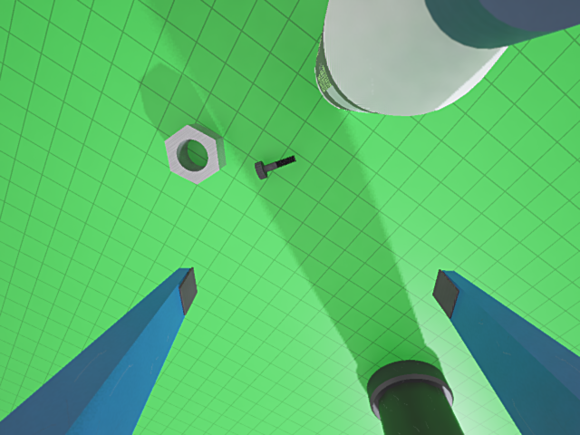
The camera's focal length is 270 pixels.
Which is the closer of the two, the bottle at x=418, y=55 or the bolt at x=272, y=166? The bottle
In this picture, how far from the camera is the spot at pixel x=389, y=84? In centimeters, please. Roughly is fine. 8 centimeters
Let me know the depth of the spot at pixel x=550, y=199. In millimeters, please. 221 millimeters
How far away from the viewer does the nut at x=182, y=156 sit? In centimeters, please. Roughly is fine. 21 centimeters
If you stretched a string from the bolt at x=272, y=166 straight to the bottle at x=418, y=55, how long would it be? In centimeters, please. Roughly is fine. 16 centimeters
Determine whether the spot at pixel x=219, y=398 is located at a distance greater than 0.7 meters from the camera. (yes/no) No
